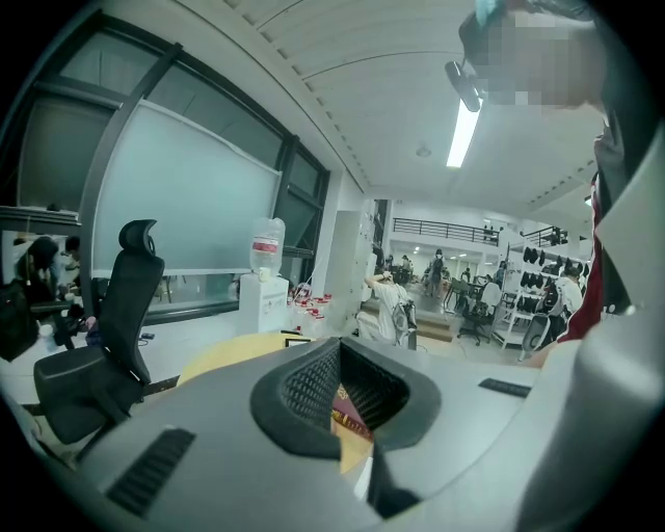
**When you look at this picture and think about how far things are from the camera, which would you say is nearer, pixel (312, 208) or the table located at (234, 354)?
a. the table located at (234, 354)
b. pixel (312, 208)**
a. the table located at (234, 354)

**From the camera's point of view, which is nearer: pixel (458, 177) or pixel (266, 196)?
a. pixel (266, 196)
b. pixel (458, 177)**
a. pixel (266, 196)

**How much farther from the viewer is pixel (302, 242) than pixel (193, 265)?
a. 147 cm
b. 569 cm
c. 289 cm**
a. 147 cm

